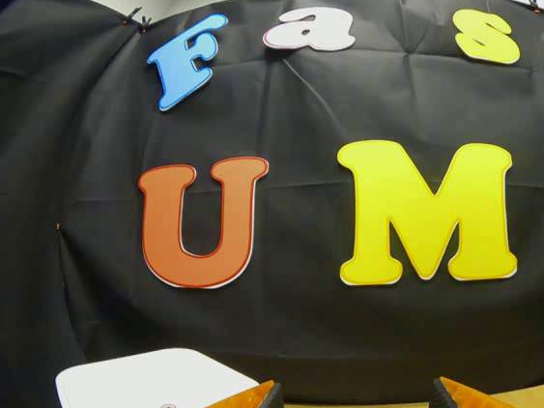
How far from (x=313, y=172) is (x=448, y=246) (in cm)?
29.1

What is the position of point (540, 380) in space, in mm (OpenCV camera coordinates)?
(568, 427, 372)

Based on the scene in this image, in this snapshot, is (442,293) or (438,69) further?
(438,69)

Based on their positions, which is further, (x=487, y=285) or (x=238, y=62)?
(x=238, y=62)

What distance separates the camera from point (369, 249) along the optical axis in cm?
50.6

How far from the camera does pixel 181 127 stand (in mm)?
696

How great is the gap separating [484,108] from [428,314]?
50.1 centimetres

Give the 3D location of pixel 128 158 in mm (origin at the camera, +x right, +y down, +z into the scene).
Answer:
(-366, -142, 712)

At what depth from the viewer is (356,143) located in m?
0.56

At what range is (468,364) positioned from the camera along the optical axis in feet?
1.41

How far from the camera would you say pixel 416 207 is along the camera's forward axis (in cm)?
50.0

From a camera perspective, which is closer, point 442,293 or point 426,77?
point 442,293

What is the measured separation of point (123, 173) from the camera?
701 mm

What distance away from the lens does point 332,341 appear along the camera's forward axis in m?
0.49

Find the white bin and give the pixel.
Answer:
(151, 391)

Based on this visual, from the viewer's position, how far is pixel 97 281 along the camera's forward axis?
65.1 centimetres

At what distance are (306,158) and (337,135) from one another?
0.253 feet

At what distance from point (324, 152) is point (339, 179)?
0.07m
